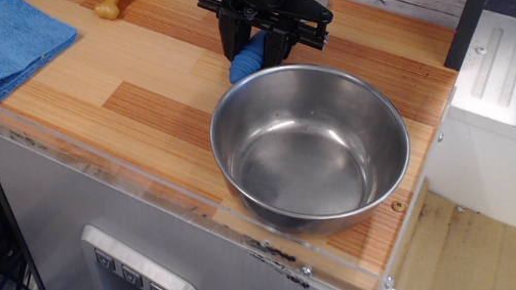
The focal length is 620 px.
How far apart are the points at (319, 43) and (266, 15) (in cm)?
4.4
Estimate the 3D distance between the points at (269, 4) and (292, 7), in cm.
1.7
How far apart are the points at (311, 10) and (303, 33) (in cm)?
1.9
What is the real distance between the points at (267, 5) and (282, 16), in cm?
2.6
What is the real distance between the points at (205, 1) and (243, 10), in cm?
3.1
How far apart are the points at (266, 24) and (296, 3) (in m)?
0.029
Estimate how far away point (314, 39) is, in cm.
43.7
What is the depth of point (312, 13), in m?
0.426
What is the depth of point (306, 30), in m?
0.441
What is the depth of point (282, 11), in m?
0.428
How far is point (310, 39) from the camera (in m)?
0.439
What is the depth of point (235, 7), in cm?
45.8
